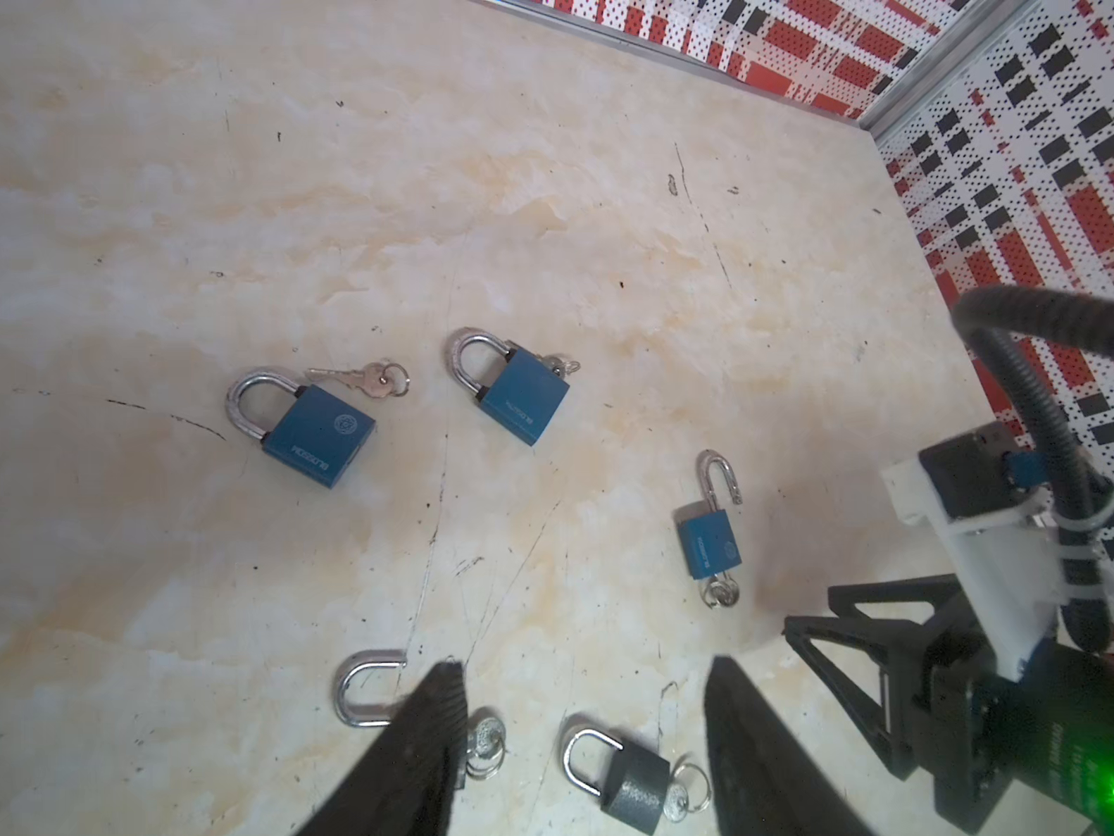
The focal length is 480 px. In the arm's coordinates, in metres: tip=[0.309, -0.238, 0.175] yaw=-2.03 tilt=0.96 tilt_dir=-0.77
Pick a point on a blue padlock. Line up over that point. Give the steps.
Blue padlock: at (708, 535)
Where the gripper would land: (443, 670)
Offset right in the image ≈ 0.155 m
Offset up in the image ≈ 0.069 m
Image right, in the arm's axes = (cos(yaw), sin(yaw)) = (cos(-2.03), sin(-2.03)) = (-0.443, -0.896)
Image up, in the arm's axes = (-sin(yaw), cos(yaw)) = (0.896, -0.443)
Move = offset right × image right + offset up × image up = 0.155 × (-0.443, -0.896) + 0.069 × (0.896, -0.443) = (-0.007, -0.169) m
New position = tip + move = (0.309, -0.238) + (-0.007, -0.169) = (0.302, -0.407) m
Length of the move = √((-0.007)² + (-0.169)²) = 0.169 m
Already lined up (within 0.02 m)? 0.169 ≥ 0.02, so no
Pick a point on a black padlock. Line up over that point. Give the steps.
Black padlock: at (632, 796)
Where the gripper would land: (443, 670)
Offset right in the image ≈ 0.096 m
Offset up in the image ≈ -0.054 m
Image right, in the arm's axes = (cos(yaw), sin(yaw)) = (cos(-2.03), sin(-2.03)) = (-0.443, -0.896)
Image up, in the arm's axes = (-sin(yaw), cos(yaw)) = (0.896, -0.443)
Move = offset right × image right + offset up × image up = 0.096 × (-0.443, -0.896) + (-0.054) × (0.896, -0.443) = (-0.091, -0.062) m
New position = tip + move = (0.309, -0.238) + (-0.091, -0.062) = (0.218, -0.300) m
Length of the move = √((-0.091)² + (-0.062)²) = 0.110 m
Already lined up (within 0.02 m)? 0.110 ≥ 0.02, so no
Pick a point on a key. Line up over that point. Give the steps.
Key: at (374, 379)
Where the gripper would land: (443, 670)
Offset right in the image ≈ -0.053 m
Offset up in the image ≈ 0.134 m
Image right, in the arm's axes = (cos(yaw), sin(yaw)) = (cos(-2.03), sin(-2.03)) = (-0.443, -0.896)
Image up, in the arm's axes = (-sin(yaw), cos(yaw)) = (0.896, -0.443)
Move = offset right × image right + offset up × image up = -0.053 × (-0.443, -0.896) + 0.134 × (0.896, -0.443) = (0.144, -0.012) m
New position = tip + move = (0.309, -0.238) + (0.144, -0.012) = (0.453, -0.250) m
Length of the move = √(0.144² + (-0.012)²) = 0.144 m
Already lined up (within 0.02 m)? 0.144 ≥ 0.02, so no
